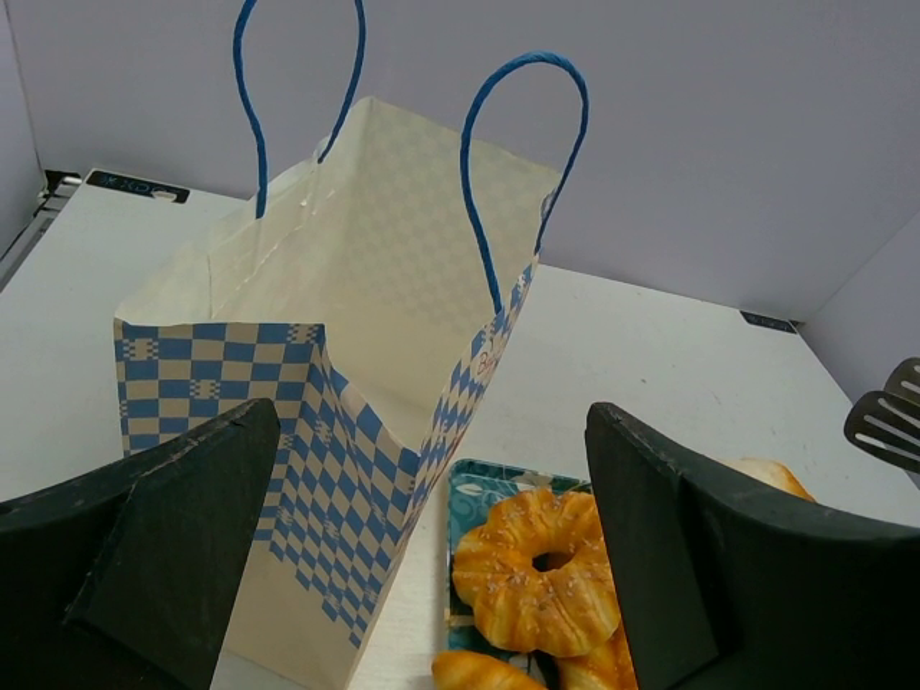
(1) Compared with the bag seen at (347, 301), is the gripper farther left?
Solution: No
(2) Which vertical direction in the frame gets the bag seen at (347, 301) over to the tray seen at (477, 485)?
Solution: Down
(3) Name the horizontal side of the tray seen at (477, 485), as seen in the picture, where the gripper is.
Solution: Left
